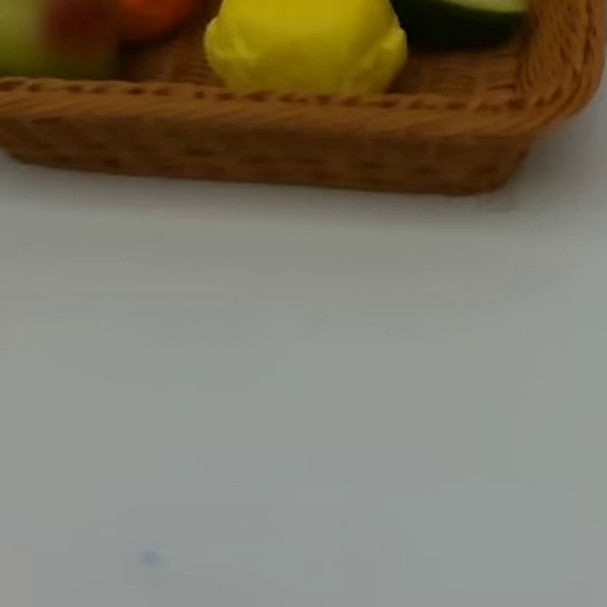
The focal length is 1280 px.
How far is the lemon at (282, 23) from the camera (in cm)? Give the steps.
Physical span ≈ 8.1 cm
Edge pixels: (212, 21), (401, 28)
Span in the image = √((401 - 212)² + (28 - 21)²) = 189 px
Depth = focal length × physical span / span in the image = 1280 × 8.1 / 189 = 54.9 cm
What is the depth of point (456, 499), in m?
0.445
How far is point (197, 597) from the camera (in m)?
0.425
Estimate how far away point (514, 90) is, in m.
0.587
